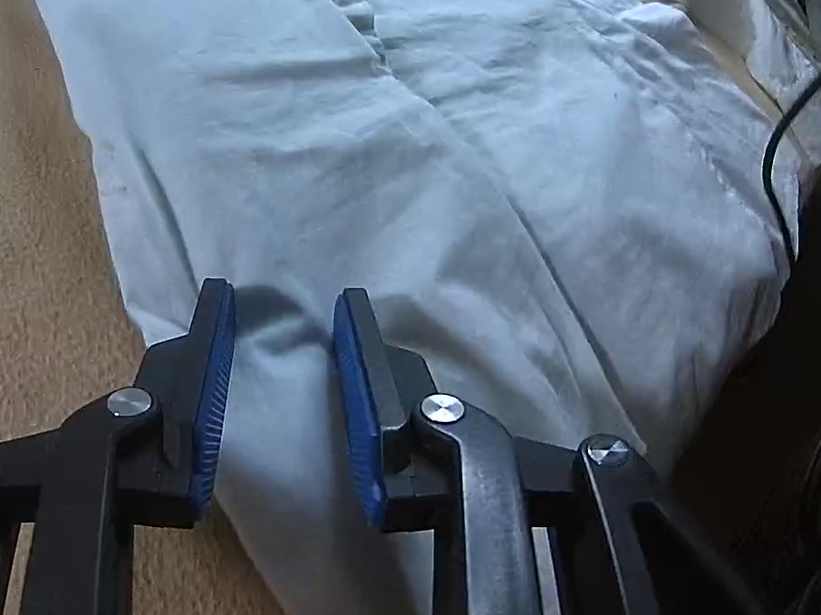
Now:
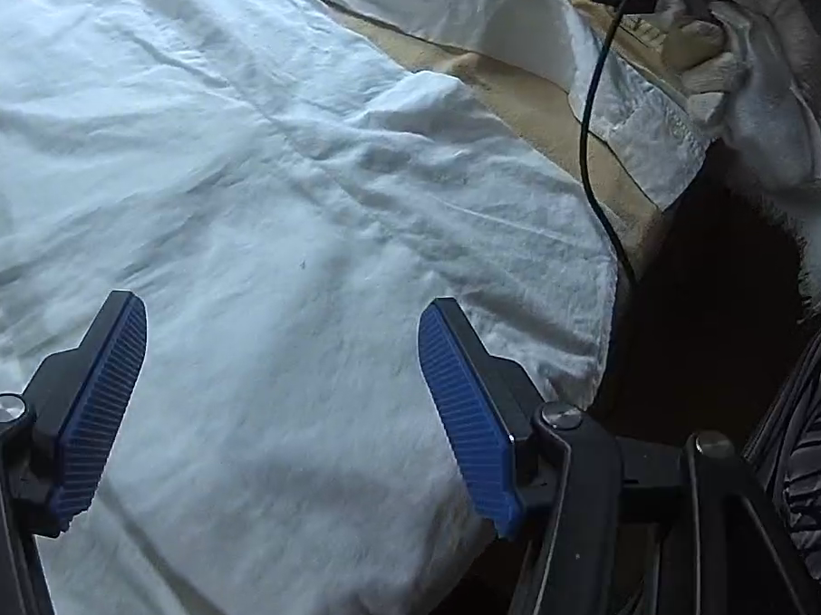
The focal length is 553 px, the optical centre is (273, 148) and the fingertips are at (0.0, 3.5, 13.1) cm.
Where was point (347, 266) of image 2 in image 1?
[639, 110]
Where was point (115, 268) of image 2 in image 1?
[482, 59]
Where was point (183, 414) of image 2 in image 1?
[569, 169]
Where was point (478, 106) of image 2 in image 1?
[697, 38]
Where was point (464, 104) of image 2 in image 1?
[688, 33]
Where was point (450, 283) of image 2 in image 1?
[702, 146]
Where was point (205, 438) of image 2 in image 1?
[591, 189]
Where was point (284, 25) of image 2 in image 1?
out of view
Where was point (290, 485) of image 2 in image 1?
[648, 241]
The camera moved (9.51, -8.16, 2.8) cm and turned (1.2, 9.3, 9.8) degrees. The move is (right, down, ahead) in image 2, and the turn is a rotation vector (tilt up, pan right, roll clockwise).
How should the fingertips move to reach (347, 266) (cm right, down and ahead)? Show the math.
Same point in image 1: (639, 110)
Lens distortion: too large to triangulate
Depth by eye ≈ 20.2 cm
Right of the camera = (x - centre x) × depth / focal length = (347 - 273) × 20.2 / 553 = 2.7 cm
Down from the camera = (y - centre y) × depth / focal length = (266 - 148) × 20.2 / 553 = 4.3 cm
Offset = (right, down, depth) - fingertips = (2.7, 4.3, 20.2) - (0.0, 3.5, 13.1) = (2.7, 0.8, 7.1) cm
Between the fingers? no
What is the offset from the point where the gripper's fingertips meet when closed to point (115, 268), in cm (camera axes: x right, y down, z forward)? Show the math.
Same point in image 1: (482, 59)
Lens distortion: too large to triangulate
Depth by eye ≈ 18.1 cm
Right of the camera ≈ -5.4 cm
Down from the camera ≈ 4.1 cm
Offset = (right, down, depth) - fingertips = (-5.4, 4.1, 18.1) - (0.0, 3.5, 13.1) = (-5.4, 0.6, 5.0) cm
Between the fingers? no
